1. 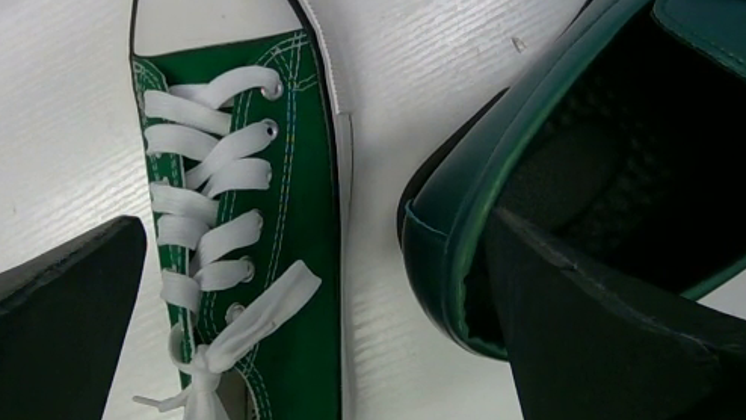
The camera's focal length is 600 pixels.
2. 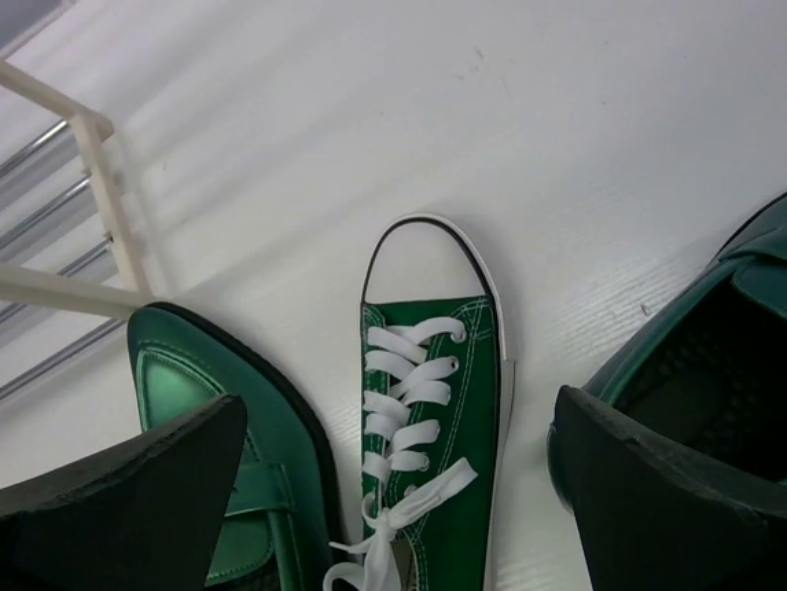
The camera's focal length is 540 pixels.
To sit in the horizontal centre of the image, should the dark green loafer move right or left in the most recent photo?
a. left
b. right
b
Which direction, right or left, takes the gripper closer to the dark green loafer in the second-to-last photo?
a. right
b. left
a
